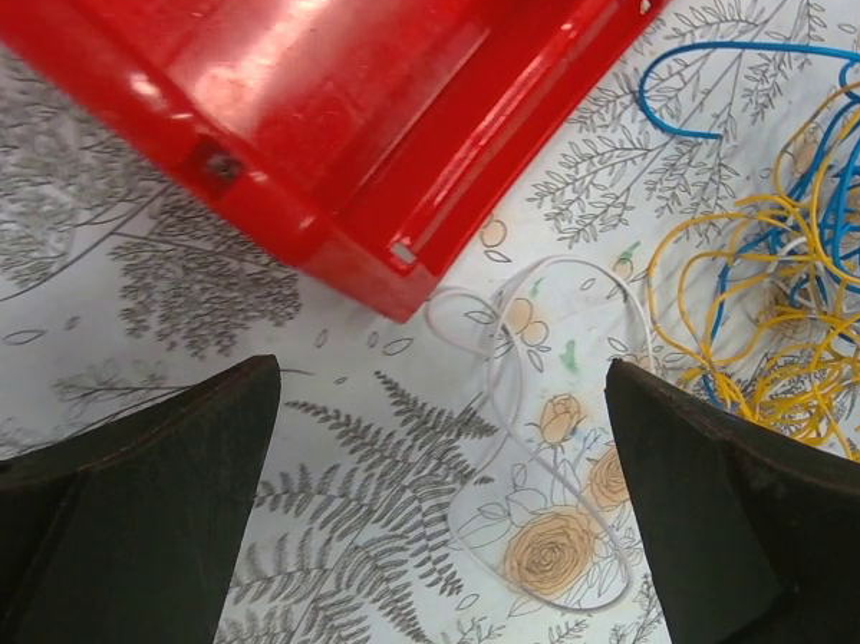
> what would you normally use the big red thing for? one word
storage
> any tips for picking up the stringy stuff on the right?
grab the middle of the bunch, lift slowly
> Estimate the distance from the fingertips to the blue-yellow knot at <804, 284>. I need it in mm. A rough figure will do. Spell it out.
One hundred fifty-three millimetres.
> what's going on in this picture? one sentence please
a gripper's two black jaws are over a white surface printed with flowers and leaves, with a red plastic container at the top, a loose white strand in the middle and a tangle of blue and yellow strands on the right.
